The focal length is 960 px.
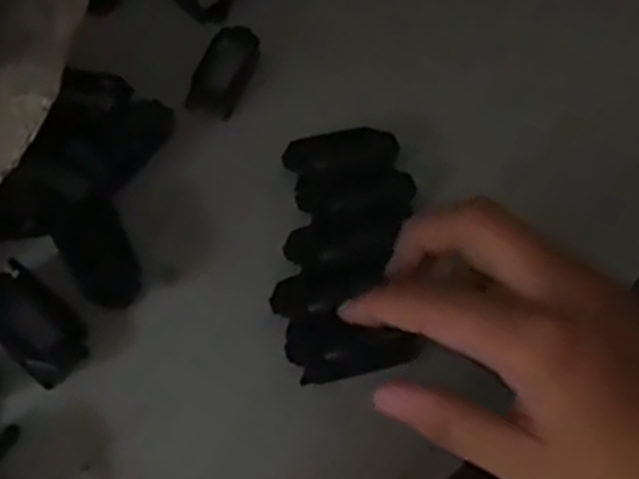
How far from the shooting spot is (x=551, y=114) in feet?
1.605

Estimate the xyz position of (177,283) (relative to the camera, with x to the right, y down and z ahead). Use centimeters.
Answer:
(-5.7, 1.8, 38.5)

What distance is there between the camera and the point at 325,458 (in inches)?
13.76

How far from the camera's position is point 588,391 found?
0.300 metres

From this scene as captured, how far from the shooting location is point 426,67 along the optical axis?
49.0 centimetres

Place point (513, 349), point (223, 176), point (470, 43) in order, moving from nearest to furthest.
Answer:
point (513, 349) < point (223, 176) < point (470, 43)

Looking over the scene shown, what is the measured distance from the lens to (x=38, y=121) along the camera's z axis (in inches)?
14.91

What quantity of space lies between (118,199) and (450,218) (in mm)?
142

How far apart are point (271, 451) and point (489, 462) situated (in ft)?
0.260

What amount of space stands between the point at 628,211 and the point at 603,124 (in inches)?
1.74

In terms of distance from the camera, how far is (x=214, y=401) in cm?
36.2

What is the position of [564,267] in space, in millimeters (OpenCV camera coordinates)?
(79, 9, 323)

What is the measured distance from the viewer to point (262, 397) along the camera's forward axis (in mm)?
362

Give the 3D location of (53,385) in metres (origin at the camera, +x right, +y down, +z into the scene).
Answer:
(-0.102, 0.056, 0.360)

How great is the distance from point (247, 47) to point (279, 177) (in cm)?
7.6

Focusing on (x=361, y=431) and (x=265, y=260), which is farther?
(x=265, y=260)

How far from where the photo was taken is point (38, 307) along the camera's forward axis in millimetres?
369

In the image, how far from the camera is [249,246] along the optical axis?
395mm

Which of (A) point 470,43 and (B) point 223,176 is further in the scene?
(A) point 470,43

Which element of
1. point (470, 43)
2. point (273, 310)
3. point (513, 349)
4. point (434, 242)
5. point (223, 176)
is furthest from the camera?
point (470, 43)

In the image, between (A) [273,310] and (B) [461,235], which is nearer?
(B) [461,235]

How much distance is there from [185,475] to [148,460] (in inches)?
0.59
